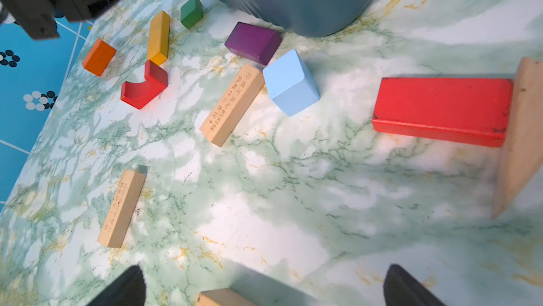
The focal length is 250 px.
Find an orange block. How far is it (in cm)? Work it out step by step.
Pixel: (99, 56)
Endpoints: (89, 71), (107, 44)
Size in pixels = √((107 − 89)² + (71 − 44)²) = 32 px
Real size ≈ 5.7 cm
Distance = focal length × real size ÷ size in pixels = 250 × 5.7 ÷ 32 = 44.5 cm
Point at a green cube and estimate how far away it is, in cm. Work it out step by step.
Pixel: (193, 12)
Endpoints: (181, 21), (201, 4)
Size in pixels = √((201 − 181)² + (21 − 4)²) = 26 px
Real size ≈ 3.6 cm
Distance = focal length × real size ÷ size in pixels = 250 × 3.6 ÷ 26 = 34.6 cm
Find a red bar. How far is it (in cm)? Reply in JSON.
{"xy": [449, 109], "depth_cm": 13.1}
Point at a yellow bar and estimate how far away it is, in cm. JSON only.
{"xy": [158, 43], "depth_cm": 34.7}
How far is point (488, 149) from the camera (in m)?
0.129
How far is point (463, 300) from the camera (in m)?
0.114
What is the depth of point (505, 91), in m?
0.121
